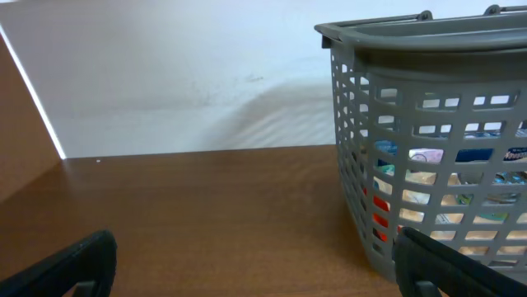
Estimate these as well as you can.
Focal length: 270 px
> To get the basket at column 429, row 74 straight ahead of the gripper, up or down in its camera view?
Nudge it up.
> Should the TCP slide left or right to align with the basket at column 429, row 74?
Going by the photo, right.
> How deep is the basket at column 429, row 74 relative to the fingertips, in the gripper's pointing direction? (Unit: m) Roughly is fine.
I'd say 0.12 m.
